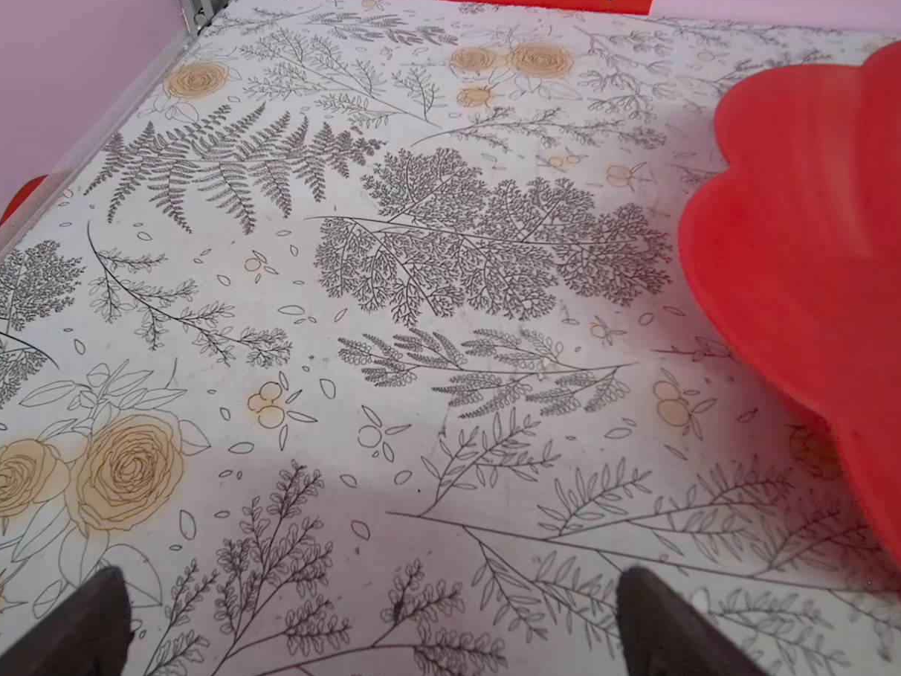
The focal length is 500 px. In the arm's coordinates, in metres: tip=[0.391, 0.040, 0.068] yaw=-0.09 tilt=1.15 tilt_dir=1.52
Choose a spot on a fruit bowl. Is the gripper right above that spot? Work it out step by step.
Fruit bowl: at (895, 244)
Going straight down, the gripper lands at: (388, 644)
Gap right in the picture ≈ 0.211 m
Gap up in the picture ≈ 0.127 m
Picture right, in the arm's axes = (cos(yaw), sin(yaw)) = (cos(-0.09), sin(-0.09)) = (0.996, -0.090)
Picture up, in the arm's axes = (-sin(yaw), cos(yaw)) = (0.090, 0.996)
Move = gap right × picture right + gap up × picture up = 0.211 × (0.996, -0.090) + 0.127 × (0.090, 0.996) = (0.222, 0.108) m
New position = tip + move = (0.391, 0.040) + (0.222, 0.108) = (0.613, 0.148) m
Length of the move = √(0.222² + 0.108²) = 0.247 m
Lined up (within 0.02 m)? 0.247 ≥ 0.02, so no
